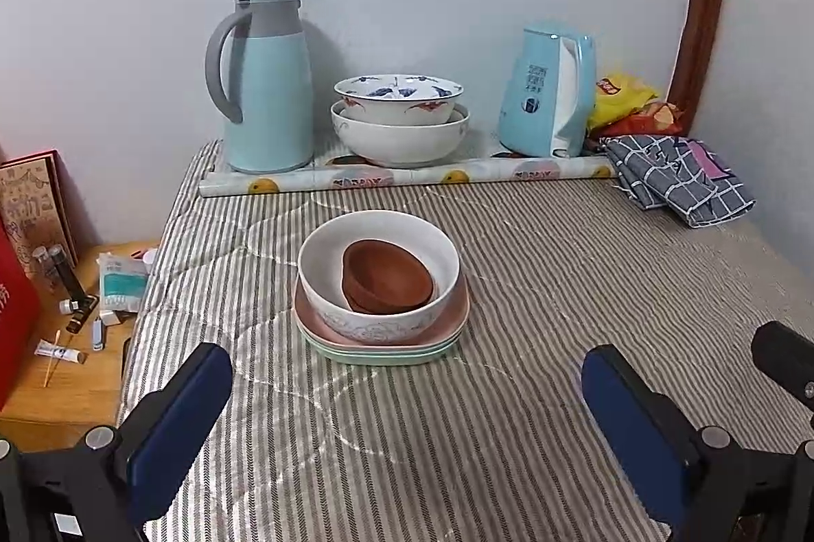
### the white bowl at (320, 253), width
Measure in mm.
about 119 millimetres

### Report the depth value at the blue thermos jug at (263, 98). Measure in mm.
about 488 millimetres

